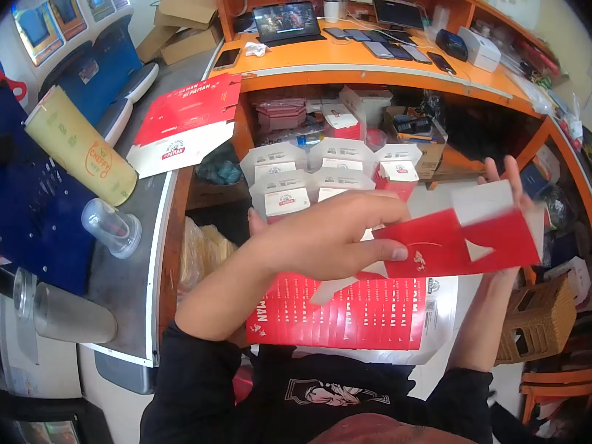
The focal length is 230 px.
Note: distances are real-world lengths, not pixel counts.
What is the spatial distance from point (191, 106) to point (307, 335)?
62.8 centimetres

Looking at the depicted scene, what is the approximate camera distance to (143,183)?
0.419 m

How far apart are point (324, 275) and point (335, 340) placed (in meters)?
0.269

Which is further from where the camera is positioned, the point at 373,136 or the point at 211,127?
the point at 373,136

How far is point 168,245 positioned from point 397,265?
1.289 feet

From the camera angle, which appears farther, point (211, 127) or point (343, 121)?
point (343, 121)

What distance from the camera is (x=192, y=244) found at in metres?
0.495

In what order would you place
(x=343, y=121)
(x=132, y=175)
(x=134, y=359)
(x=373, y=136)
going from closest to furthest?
(x=134, y=359) < (x=132, y=175) < (x=343, y=121) < (x=373, y=136)

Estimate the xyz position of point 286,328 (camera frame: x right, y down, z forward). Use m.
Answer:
(-0.017, 0.207, 0.412)

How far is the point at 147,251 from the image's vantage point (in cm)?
34.9

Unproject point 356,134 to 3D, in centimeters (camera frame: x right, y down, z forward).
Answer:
(26.0, -37.3, 90.2)

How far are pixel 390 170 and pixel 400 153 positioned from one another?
10.7 cm

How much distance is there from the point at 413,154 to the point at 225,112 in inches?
33.21

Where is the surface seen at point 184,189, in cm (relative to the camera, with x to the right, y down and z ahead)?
(-25.5, -7.5, 47.8)

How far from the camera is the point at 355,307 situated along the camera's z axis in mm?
392

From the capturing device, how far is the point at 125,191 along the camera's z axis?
0.397m

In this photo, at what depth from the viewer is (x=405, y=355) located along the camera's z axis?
0.417m

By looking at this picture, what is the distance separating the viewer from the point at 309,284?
43.3 cm

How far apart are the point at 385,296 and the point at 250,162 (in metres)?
0.787

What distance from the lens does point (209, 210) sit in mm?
1469

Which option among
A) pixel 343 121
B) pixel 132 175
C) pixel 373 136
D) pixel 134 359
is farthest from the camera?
pixel 373 136

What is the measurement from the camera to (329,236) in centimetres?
17.6

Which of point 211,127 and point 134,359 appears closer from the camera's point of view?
point 134,359
